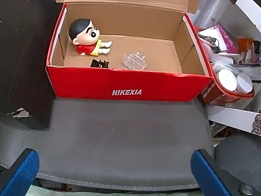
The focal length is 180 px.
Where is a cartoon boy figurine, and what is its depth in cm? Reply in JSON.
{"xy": [86, 38], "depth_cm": 38.6}
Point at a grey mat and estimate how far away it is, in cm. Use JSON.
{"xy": [115, 137], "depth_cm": 33.5}
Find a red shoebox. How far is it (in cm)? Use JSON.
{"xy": [129, 86], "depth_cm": 33.6}
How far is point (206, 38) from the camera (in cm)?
39.5
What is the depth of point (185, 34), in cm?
42.2
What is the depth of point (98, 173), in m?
0.294
